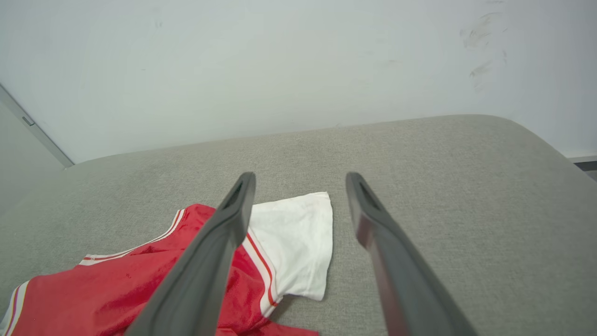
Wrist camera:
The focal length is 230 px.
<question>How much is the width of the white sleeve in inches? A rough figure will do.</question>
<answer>About 3 in</answer>
